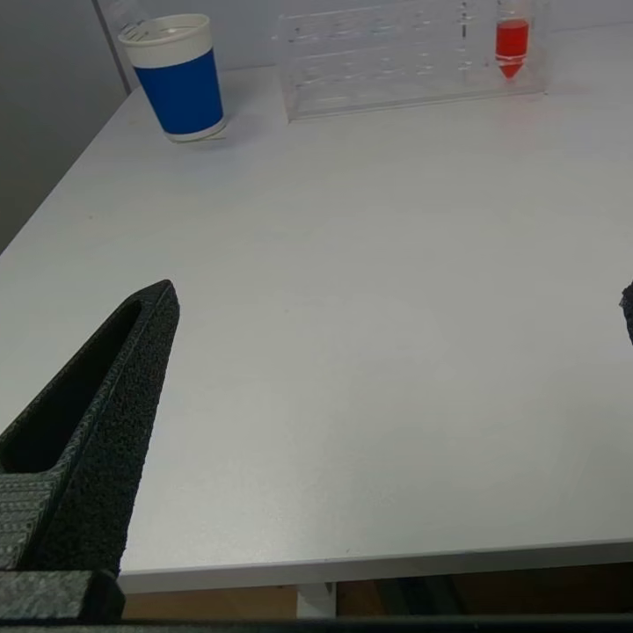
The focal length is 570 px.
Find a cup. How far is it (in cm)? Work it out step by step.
Pixel: (169, 45)
Opposite edges: (142, 84), (217, 72)
Size in pixels = sqrt((217 - 142)^2 + (84 - 72)^2) = 76 px
Physical size ≈ 6.6 cm
Distance from the camera = focal length * physical size / size in pixels = 570 * 6.6 / 76 = 49.5 cm
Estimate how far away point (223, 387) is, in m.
0.291
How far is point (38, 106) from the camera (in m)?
0.771
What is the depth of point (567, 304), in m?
0.305
